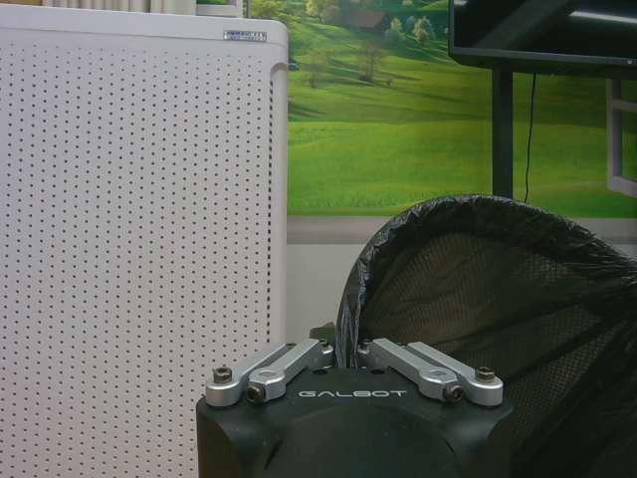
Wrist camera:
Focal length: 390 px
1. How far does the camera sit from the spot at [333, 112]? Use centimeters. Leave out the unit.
119.7
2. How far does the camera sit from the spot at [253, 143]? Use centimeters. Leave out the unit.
65.2
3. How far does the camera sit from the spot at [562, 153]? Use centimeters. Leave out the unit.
124.7
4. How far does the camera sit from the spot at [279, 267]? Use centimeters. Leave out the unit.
66.3
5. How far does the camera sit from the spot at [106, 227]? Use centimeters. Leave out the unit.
62.9
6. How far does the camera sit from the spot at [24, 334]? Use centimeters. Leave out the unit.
61.7
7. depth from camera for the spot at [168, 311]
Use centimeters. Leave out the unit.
63.4
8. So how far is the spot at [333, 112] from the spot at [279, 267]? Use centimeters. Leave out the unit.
70.3
